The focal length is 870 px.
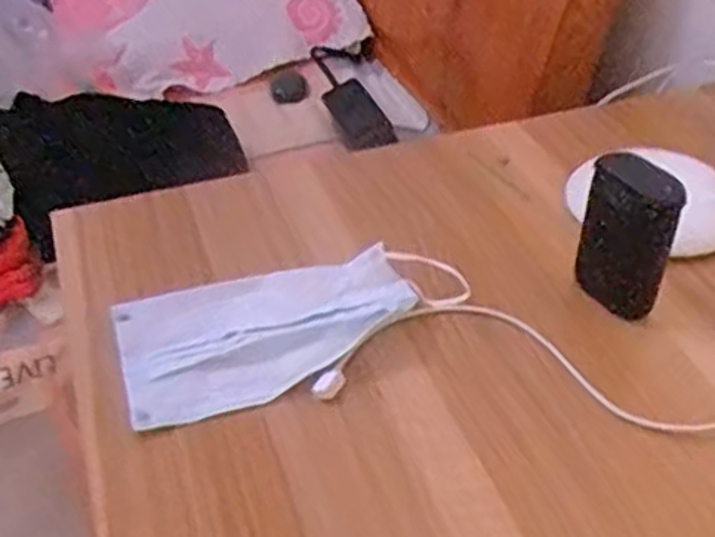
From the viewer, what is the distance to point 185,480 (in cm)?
42.6

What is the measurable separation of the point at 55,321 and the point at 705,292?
57.1 centimetres

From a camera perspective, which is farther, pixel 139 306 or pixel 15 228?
pixel 15 228

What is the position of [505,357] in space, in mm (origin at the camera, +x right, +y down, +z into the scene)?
(83, 50, 493)

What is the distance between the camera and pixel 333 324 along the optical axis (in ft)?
1.645

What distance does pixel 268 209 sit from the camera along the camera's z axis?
1.957ft

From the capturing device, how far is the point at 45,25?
1.043 metres

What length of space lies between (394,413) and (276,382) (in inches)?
2.60

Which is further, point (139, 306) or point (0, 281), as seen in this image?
point (0, 281)

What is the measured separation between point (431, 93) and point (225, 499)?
839 millimetres

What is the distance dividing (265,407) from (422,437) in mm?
83

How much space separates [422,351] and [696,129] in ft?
1.000

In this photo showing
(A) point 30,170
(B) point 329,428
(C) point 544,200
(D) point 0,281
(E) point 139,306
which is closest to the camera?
(B) point 329,428

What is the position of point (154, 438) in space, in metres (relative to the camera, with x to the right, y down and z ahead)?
(-0.102, 0.085, 0.442)

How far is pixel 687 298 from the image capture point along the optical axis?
52.6 centimetres

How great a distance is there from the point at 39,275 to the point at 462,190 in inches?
17.84

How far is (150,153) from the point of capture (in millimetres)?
1021

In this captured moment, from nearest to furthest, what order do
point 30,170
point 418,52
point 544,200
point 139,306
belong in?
point 139,306 < point 544,200 < point 30,170 < point 418,52

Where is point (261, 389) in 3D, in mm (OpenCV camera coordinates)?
(-51, 65, 469)

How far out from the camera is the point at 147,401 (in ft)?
1.499

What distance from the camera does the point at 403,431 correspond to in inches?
17.75

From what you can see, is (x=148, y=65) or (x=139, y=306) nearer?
(x=139, y=306)

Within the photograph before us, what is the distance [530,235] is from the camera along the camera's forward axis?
0.587 metres
